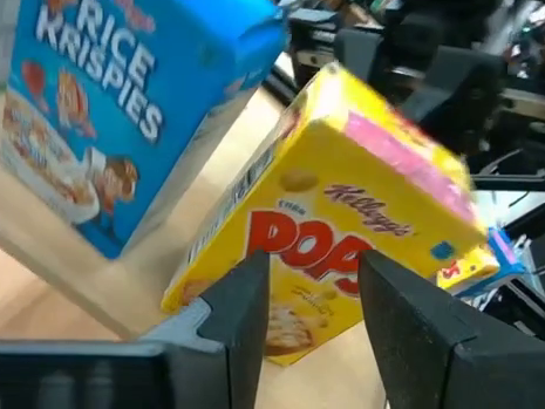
> Left or right: which way does the yellow cereal box at (x=351, y=186) travel to reach the blue box at (x=143, y=61) in this shot?
left
> The blue box at (x=143, y=61) is the goal: which vertical direction on screen gets the yellow cereal box at (x=351, y=186) there?
up
